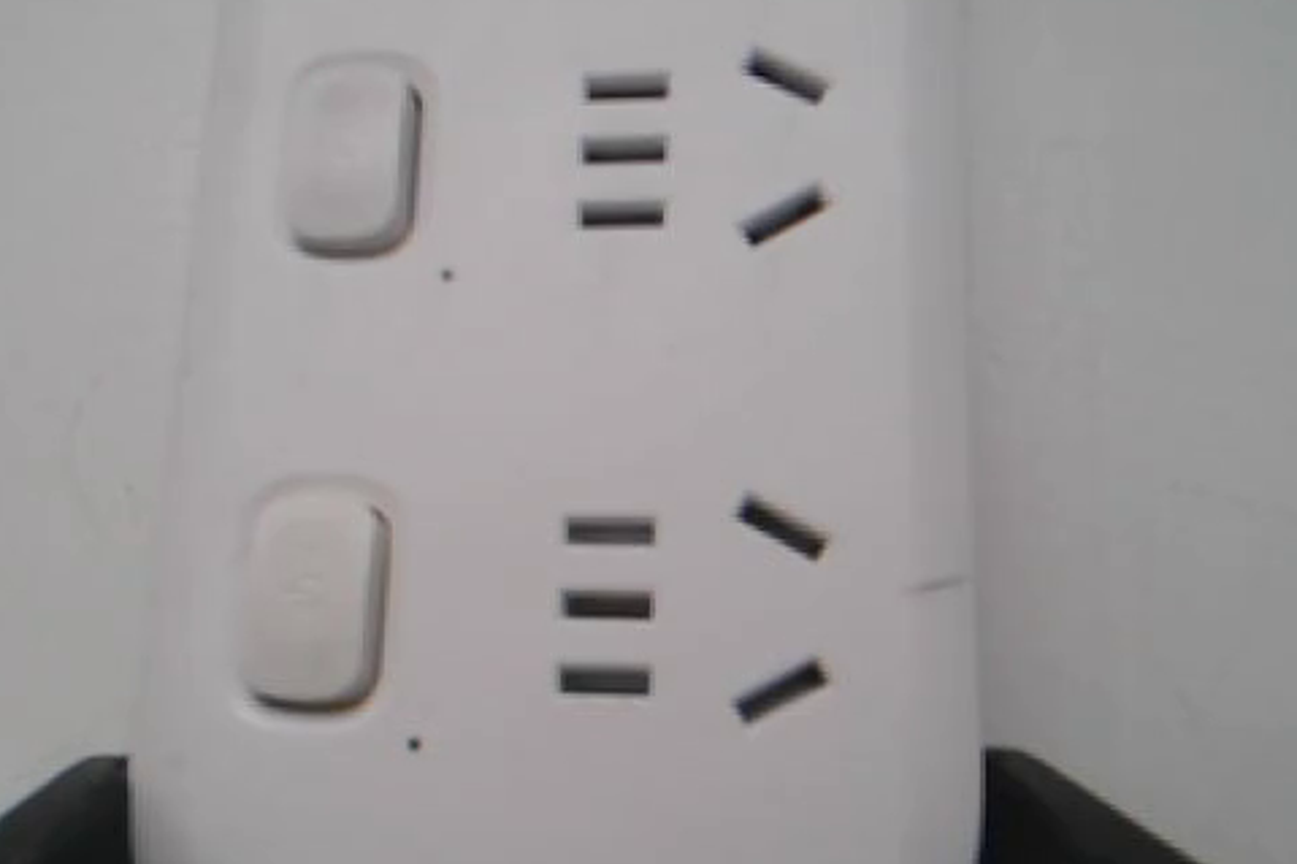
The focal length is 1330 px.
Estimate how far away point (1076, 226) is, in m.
0.148
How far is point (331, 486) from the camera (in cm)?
11.5
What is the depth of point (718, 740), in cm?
10.5
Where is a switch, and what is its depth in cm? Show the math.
Location: (350, 150)
Endpoints: (352, 58), (352, 255)
Size in the image = 255 - 58 = 197 px
True size ≈ 1.9 cm
Depth = focal length * true size / size in the image = 1330 * 1.9 / 197 = 12.8 cm
